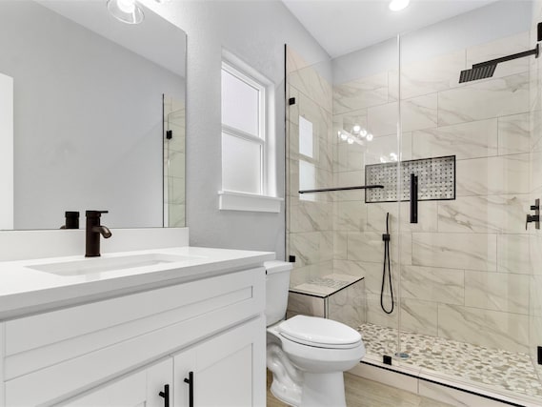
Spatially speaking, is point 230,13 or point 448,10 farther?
point 448,10

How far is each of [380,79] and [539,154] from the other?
1.21m

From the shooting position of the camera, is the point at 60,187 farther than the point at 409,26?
No

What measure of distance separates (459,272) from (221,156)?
194 centimetres

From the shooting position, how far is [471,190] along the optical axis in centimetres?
228

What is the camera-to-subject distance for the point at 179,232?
148cm

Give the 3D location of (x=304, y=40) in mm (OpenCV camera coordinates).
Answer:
(285, -1389, 2636)

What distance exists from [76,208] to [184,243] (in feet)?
1.64

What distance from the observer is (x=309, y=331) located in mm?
1664

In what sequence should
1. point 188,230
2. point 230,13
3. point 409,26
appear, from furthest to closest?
point 409,26 > point 230,13 > point 188,230

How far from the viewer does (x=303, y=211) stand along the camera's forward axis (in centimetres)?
244

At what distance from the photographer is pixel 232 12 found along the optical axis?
1.85 meters

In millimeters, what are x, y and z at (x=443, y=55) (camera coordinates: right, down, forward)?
(1374, -1176, 2450)

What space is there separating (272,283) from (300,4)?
206cm

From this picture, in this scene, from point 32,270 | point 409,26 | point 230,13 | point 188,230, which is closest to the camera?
point 32,270

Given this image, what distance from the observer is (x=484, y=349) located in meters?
2.16

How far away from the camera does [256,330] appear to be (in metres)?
1.09

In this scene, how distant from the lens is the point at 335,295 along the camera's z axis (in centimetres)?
217

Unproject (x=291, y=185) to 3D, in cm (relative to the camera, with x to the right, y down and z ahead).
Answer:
(16, -14, 240)

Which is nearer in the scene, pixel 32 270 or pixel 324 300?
pixel 32 270

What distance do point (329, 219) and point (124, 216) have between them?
65.1 inches

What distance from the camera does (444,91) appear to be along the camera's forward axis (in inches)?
92.9

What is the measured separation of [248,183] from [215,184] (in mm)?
434
